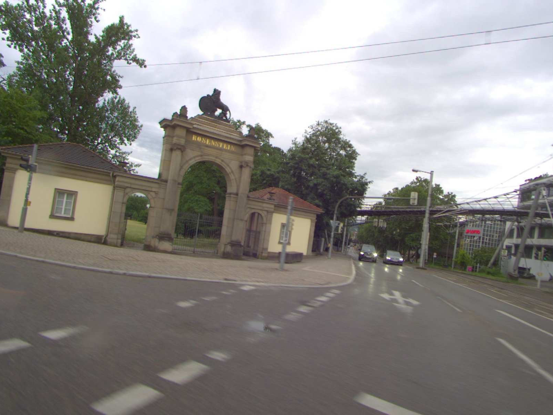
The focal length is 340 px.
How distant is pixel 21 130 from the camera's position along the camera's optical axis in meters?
25.3

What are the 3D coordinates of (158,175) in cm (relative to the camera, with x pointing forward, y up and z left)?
(2349, 207, 789)

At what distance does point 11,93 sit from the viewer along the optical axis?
30.0m

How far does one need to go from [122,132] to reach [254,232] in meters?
21.1

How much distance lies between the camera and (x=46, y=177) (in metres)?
21.3

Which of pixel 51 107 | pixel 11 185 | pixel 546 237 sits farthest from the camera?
pixel 546 237

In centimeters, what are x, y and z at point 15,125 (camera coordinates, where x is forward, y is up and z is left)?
(2760, 605, 2015)

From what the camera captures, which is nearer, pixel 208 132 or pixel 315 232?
pixel 208 132

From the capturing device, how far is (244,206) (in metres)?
25.0

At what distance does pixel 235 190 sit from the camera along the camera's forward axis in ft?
83.3

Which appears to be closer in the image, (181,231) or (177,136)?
(177,136)

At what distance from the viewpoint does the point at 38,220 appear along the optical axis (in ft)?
69.3

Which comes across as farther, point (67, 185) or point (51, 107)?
point (51, 107)

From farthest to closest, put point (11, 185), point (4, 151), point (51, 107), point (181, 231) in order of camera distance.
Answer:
point (181, 231), point (51, 107), point (4, 151), point (11, 185)

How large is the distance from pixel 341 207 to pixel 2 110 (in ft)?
91.0

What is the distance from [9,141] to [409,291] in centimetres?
3074

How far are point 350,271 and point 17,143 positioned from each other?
24.5m

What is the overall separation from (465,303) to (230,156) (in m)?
18.8

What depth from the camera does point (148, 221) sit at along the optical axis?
22.8 m

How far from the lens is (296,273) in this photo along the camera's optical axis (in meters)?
10.7

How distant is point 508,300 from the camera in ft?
40.8

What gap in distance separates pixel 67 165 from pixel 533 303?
25.1 meters

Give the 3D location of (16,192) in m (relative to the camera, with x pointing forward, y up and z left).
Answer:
(20.03, 0.78, 14.62)
